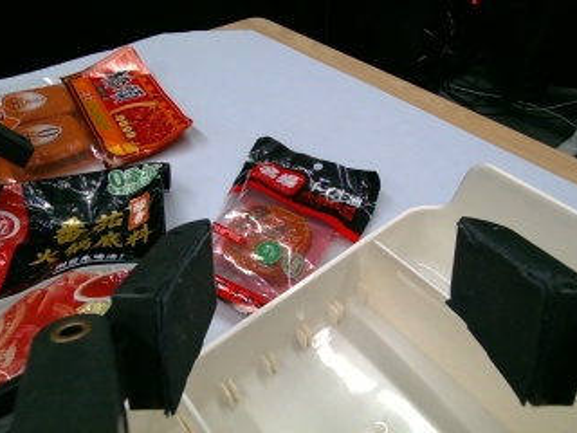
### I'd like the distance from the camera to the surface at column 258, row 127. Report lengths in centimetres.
39.7 cm.

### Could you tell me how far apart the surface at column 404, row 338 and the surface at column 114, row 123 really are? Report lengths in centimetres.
approx 32.3 cm

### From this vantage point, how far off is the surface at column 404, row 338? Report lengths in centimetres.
About 23.1 cm from the camera.

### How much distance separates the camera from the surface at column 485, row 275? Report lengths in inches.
Somewhere near 3.2 in.

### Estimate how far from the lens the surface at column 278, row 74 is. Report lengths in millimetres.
Around 478 mm.

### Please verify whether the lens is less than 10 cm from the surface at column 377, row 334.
No.

